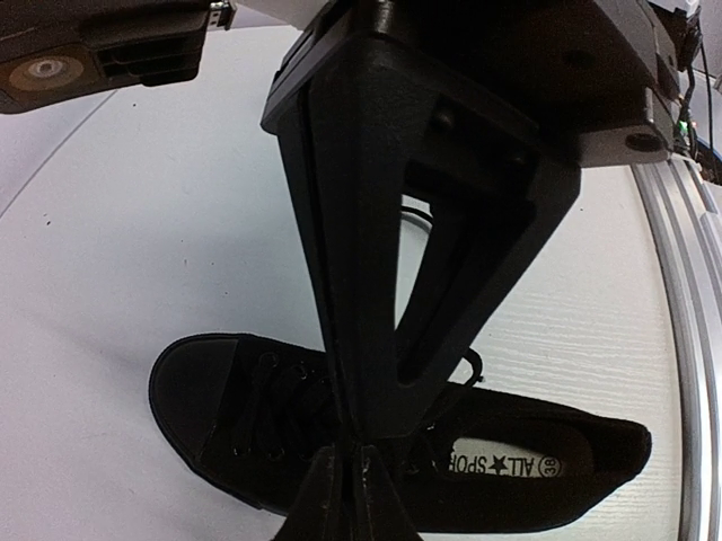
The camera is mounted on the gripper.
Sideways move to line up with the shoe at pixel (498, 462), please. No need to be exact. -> About 7 cm to the right, I think.
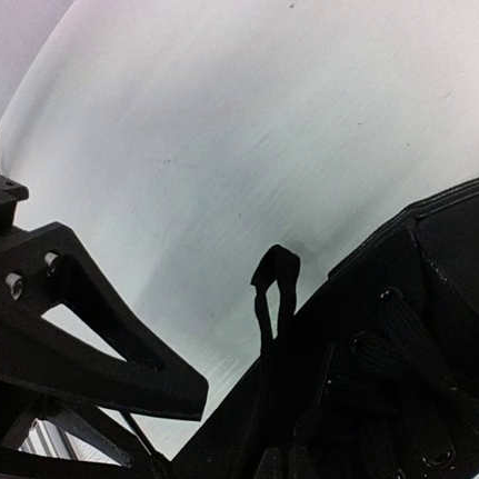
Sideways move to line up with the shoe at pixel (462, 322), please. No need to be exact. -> About 5 cm to the right, I think.
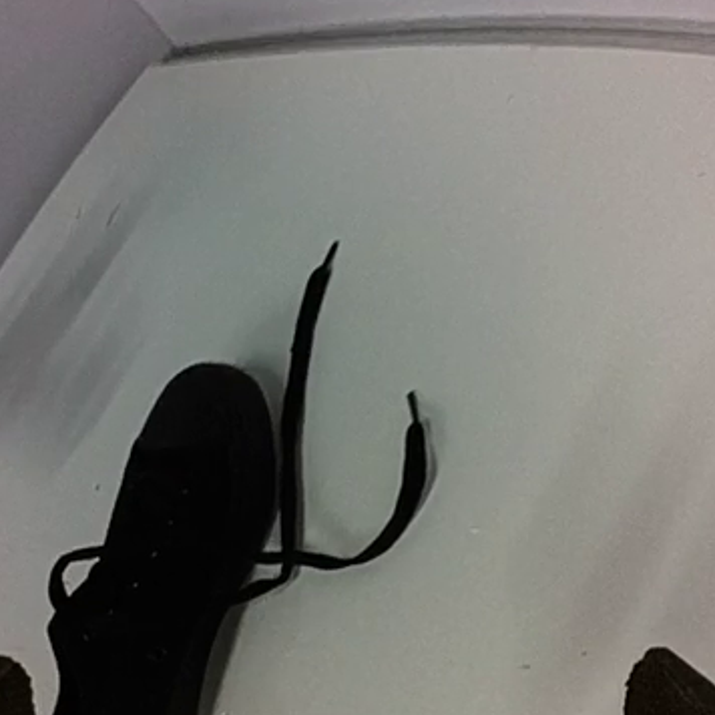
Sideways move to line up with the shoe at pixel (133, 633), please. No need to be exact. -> About 10 cm to the left, I think.
